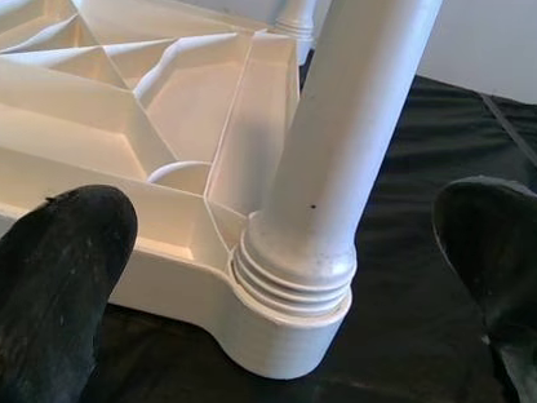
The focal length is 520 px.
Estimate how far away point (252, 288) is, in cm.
21.3
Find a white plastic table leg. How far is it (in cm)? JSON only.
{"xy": [293, 264], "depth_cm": 20.3}
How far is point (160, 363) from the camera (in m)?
0.217
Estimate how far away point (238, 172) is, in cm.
34.8
